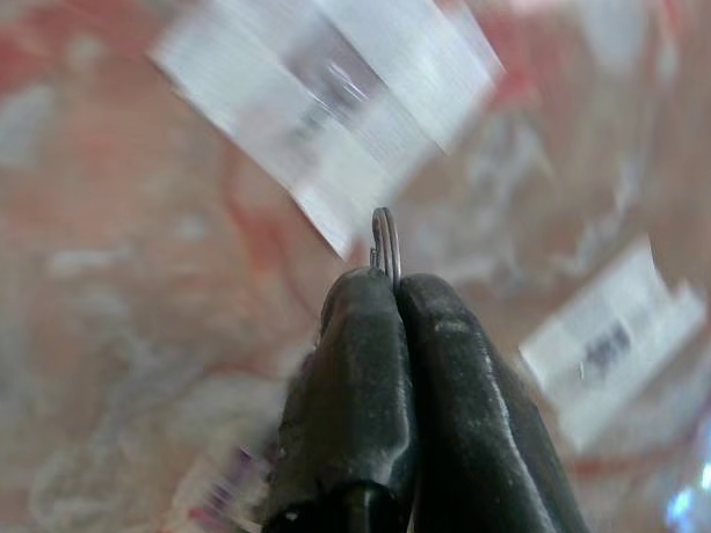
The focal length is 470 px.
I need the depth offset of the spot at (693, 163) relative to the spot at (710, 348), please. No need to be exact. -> around -63 mm
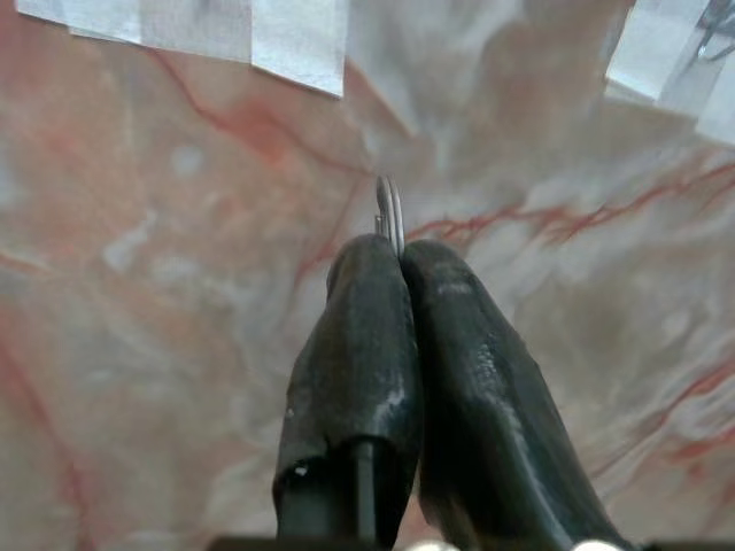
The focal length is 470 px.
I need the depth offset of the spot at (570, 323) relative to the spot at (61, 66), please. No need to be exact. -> around 108 mm
